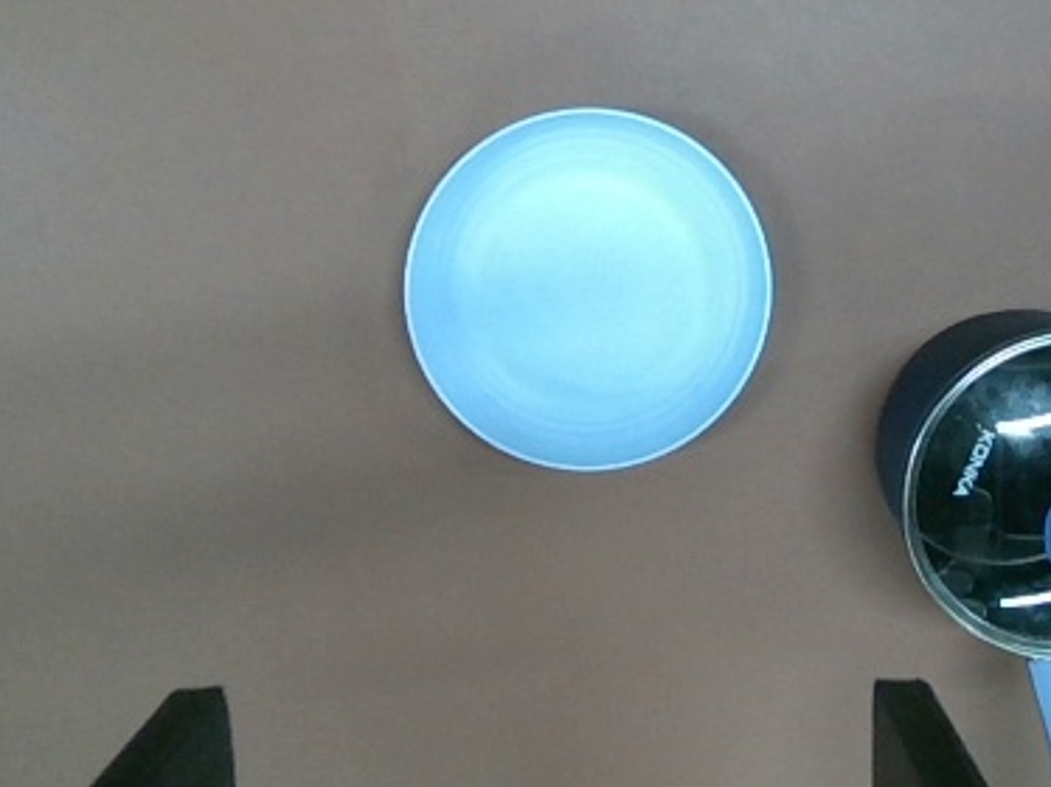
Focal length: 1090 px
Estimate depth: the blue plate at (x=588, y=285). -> 610 millimeters
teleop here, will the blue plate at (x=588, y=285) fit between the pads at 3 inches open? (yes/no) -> no
